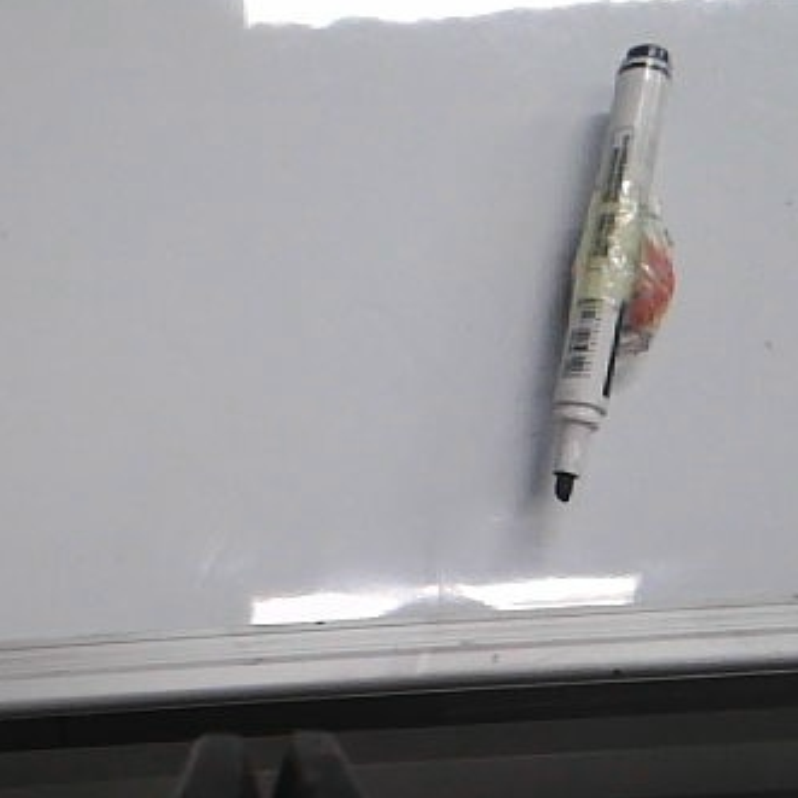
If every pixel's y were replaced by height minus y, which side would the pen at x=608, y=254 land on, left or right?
right
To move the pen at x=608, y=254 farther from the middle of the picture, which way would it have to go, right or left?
right
